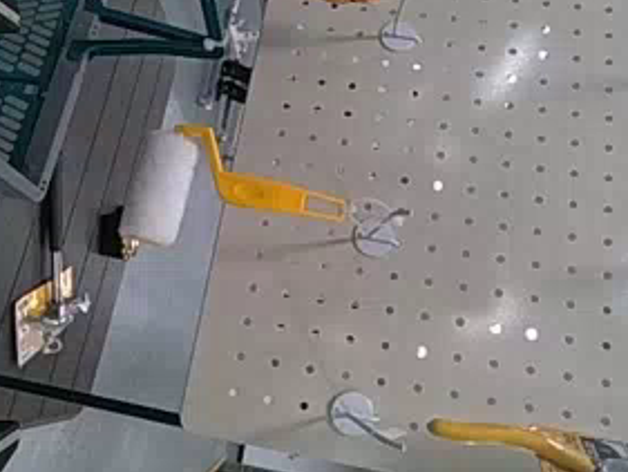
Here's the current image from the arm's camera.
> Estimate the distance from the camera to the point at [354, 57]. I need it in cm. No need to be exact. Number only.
47
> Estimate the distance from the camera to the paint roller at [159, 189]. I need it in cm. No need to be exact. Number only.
33
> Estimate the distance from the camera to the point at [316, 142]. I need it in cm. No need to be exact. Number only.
44
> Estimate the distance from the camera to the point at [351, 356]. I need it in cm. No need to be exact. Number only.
40
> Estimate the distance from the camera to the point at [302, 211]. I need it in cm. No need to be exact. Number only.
34
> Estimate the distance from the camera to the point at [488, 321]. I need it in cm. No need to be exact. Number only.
41
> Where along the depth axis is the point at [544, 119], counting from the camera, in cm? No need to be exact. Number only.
46
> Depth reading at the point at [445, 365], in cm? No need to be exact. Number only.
40
